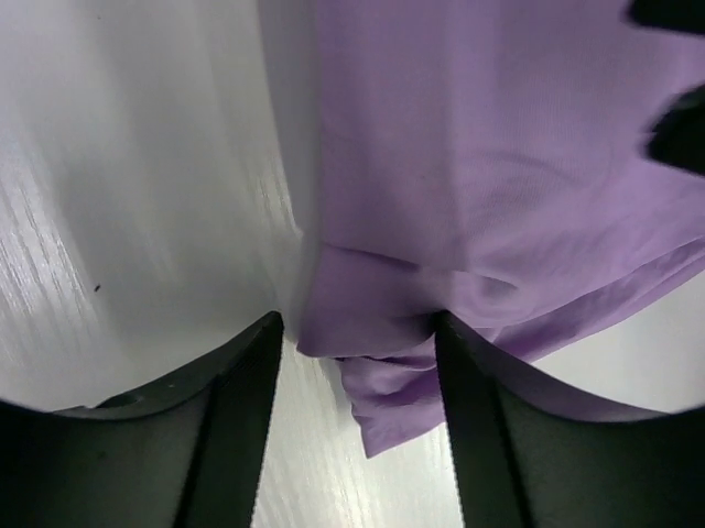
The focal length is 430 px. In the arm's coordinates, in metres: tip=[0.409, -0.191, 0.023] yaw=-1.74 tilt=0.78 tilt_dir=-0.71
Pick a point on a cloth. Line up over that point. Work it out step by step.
Cloth: pixel (496, 197)
Where the gripper would land: (363, 317)
Error right in the image ≈ 0.045 m
Error up in the image ≈ 0.040 m
Image right, in the arm's axes = (cos(yaw), sin(yaw)) = (cos(-1.74), sin(-1.74)) = (-0.168, -0.986)
Image up, in the arm's axes = (-sin(yaw), cos(yaw)) = (0.986, -0.168)
Move = error right × image right + error up × image up = 0.045 × (-0.168, -0.986) + 0.040 × (0.986, -0.168) = (0.032, -0.051) m
Target = tip + move = (0.409, -0.191) + (0.032, -0.051) = (0.441, -0.242) m
Length of the move = √(0.032² + (-0.051)²) = 0.060 m
Lined up already (within 0.02 m)? 0.060 ≥ 0.02, so no
